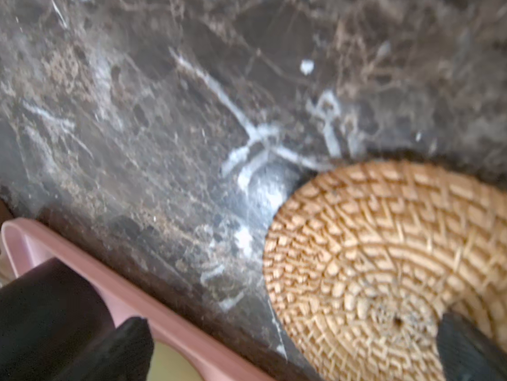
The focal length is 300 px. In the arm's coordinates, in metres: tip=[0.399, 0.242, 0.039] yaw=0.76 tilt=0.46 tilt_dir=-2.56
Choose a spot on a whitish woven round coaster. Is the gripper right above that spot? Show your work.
Whitish woven round coaster: at (395, 243)
Where the gripper would land: (322, 281)
Gap right in the picture ≈ 0.024 m
Gap up in the picture ≈ 0.024 m
Picture right, in the arm's axes = (cos(yaw), sin(yaw)) = (cos(0.76), sin(0.76)) = (0.725, 0.689)
Picture up, in the arm's axes = (-sin(yaw), cos(yaw)) = (-0.689, 0.725)
Move = gap right · picture right + gap up · picture up = 0.024 · (0.725, 0.689) + 0.024 · (-0.689, 0.725) = (0.001, 0.034) m
Goal = tip + move = (0.399, 0.242) + (0.001, 0.034) = (0.400, 0.276) m
Distance to move = √(0.001² + 0.034²) = 0.034 m
Lined up (within 0.02 m)? 0.034 ≥ 0.02, so no
